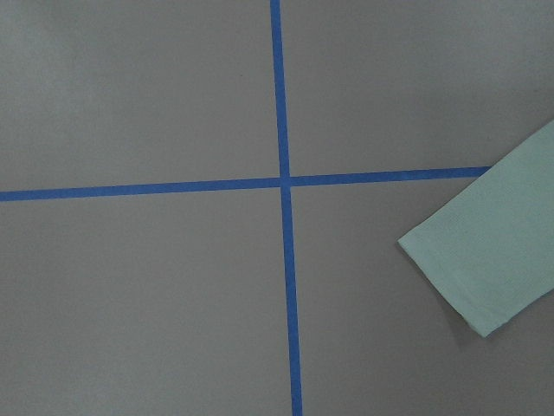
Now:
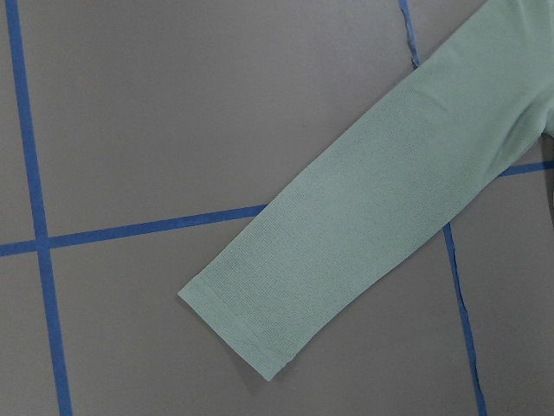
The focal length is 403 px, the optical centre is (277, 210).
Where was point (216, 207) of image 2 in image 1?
[440, 164]
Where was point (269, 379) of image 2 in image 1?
[485, 335]
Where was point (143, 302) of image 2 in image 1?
[365, 244]
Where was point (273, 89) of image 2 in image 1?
[506, 52]
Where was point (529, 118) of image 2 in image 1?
out of view
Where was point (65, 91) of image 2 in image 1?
[312, 49]
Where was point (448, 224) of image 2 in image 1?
out of view
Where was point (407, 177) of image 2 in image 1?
out of view
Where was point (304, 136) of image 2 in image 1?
[534, 100]
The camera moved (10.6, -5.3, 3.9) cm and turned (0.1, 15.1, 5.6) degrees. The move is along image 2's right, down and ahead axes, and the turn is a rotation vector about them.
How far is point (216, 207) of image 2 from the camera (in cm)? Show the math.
Match in image 1: (440, 164)
Lens distortion: small
Without the rotation = (440, 164) rotated by (-0.1, -15.1, -5.6) degrees = (321, 158)
Parallax in x = 321 - 216 = 105 px
Pixels from centre = 321 - 277 = 44 px
Depth = (focal length * move right - pixels from centre * move ahead) / parallax = (403 * 10.6 - 44 * 3.9) / 105 = (4271.8 - 171.6) / 105 = 4100.2 / 105 = 39.0 cm
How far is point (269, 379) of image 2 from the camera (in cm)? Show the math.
Match in image 1: (485, 335)
Lens distortion: small
Without the rotation = (485, 335) rotated by (-0.1, -15.1, -5.6) degrees = (374, 310)
Parallax in x = 374 - 269 = 105 px
Pixels from centre = 374 - 277 = 97 px
Depth = (focal length * move right - pixels from centre * move ahead) / parallax = (403 * 10.6 - 97 * 3.9) / 105 = (4271.8 - 378.3) / 105 = 3893.5 / 105 = 37.1 cm
